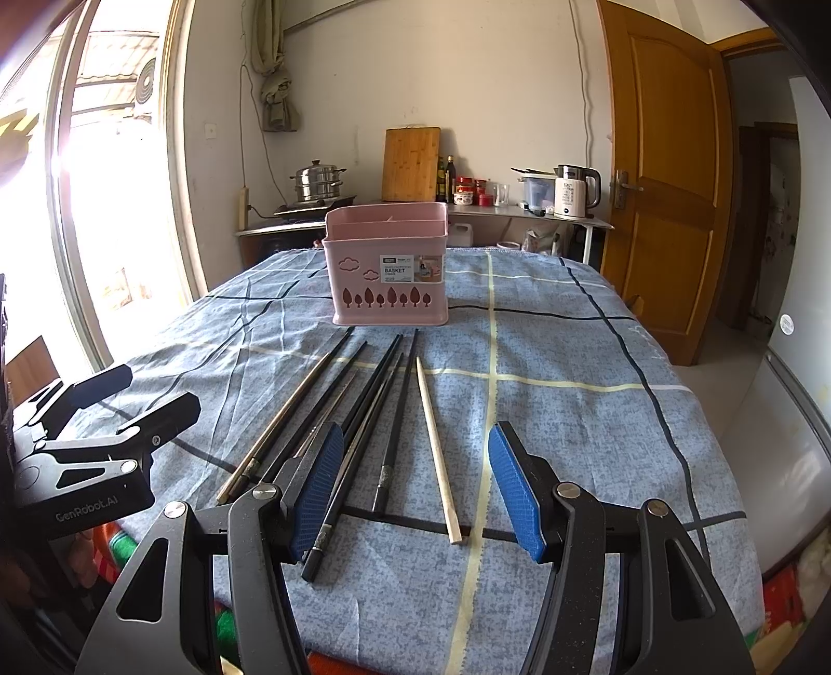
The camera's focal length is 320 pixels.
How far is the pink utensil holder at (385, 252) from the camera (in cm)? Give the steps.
Physical size ≈ 13.8 cm
Opposite edges: (327, 264), (443, 264)
Apparent size = 443 - 327 = 116 px
Depth = focal length · physical size / apparent size = 320 · 13.8 / 116 = 38.1 cm
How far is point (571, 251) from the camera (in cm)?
149.7
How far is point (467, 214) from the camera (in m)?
1.243
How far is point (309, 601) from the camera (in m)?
0.125
